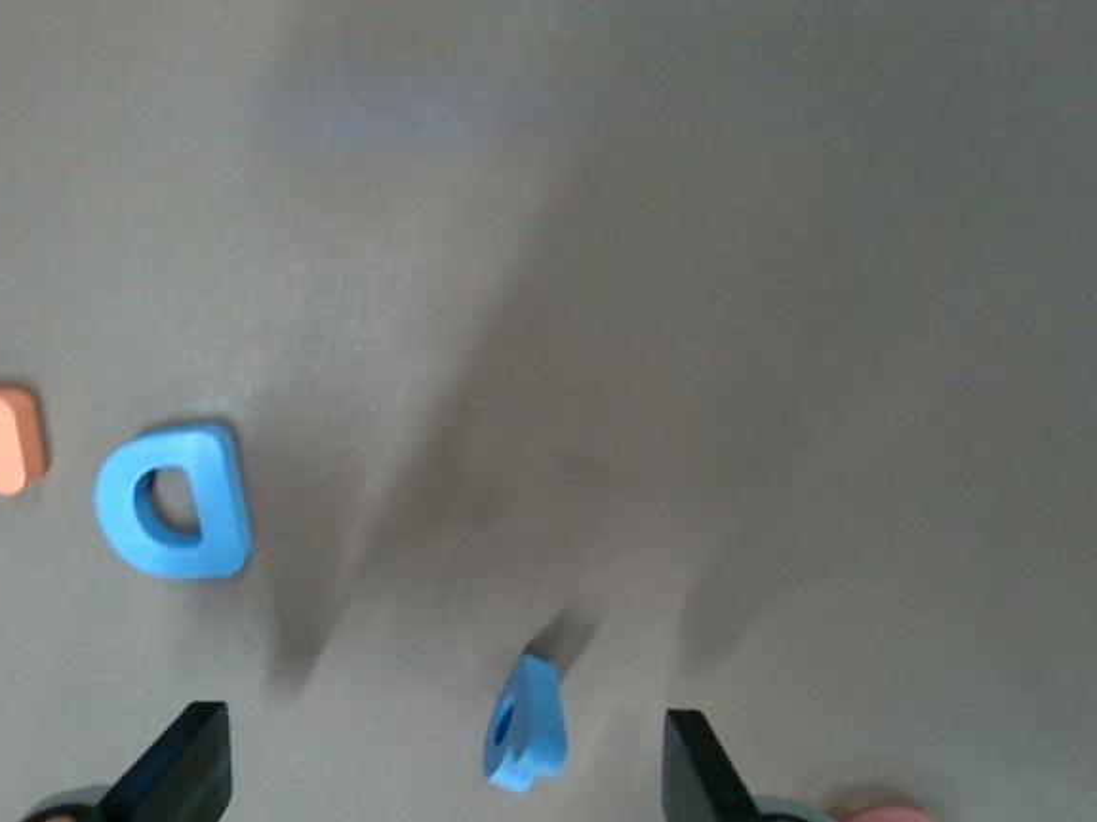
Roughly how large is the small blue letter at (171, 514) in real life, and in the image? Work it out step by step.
Actual size ≈ 3.1 cm
Edges: (157, 431), (183, 577)
Apparent size = √((183 - 157)² + (577 - 431)²) = 148 px
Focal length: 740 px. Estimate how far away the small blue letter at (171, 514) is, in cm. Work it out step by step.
Depth = focal length × actual size / apparent size = 740 × 3.1 / 148 = 15.5 cm
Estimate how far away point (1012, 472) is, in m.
0.158
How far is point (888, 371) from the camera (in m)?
0.151
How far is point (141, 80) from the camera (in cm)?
13.5
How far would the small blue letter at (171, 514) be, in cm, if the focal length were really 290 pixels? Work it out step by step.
Depth = focal length × actual size / apparent size = 290 × 3.1 / 148 = 6.1 cm
